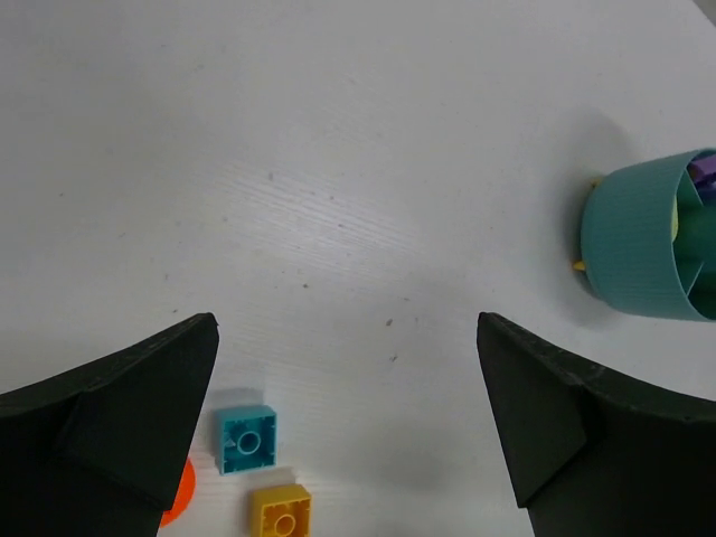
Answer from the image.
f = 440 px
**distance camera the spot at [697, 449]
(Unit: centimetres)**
5.3 cm

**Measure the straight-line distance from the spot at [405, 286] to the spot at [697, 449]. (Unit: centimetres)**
27.6 cm

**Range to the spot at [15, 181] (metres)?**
0.215 m

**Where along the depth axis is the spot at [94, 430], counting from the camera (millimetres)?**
84 mm

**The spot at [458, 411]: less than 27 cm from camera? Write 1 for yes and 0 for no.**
0

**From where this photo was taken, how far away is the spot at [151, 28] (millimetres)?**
245 mm

